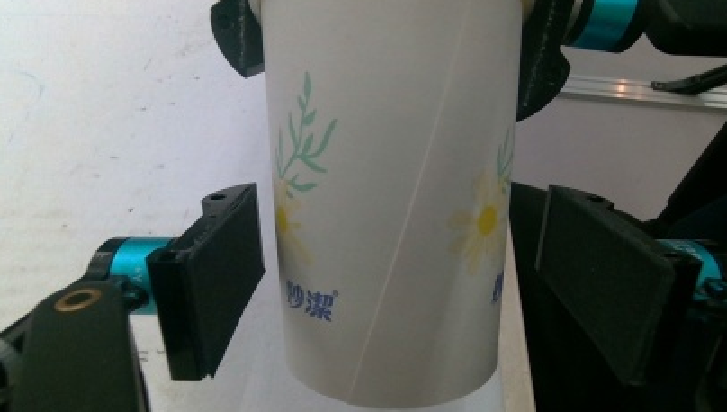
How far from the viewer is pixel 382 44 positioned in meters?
0.061

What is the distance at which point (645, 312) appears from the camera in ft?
0.207

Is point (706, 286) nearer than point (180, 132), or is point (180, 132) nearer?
point (706, 286)

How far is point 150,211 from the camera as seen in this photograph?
0.221m

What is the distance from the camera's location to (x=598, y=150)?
963 millimetres

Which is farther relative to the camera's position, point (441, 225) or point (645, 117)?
point (645, 117)

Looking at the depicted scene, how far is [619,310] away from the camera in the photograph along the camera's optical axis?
0.225ft

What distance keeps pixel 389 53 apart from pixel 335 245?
0.034m

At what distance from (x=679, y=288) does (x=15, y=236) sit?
0.287 metres

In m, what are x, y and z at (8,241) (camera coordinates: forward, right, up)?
(0.214, -0.195, -0.020)

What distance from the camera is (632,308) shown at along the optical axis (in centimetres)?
6.6

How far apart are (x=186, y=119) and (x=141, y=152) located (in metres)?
0.035

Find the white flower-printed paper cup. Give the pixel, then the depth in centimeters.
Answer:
[389,195], 6.6 centimeters

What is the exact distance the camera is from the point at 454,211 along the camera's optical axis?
0.225 feet

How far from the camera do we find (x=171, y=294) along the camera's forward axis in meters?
0.070

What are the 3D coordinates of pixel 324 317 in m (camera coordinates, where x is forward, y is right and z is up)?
(0.077, -0.008, -0.022)

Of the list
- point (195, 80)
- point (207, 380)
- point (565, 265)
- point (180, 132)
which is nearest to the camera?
point (565, 265)

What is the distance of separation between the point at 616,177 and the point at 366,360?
104.0cm
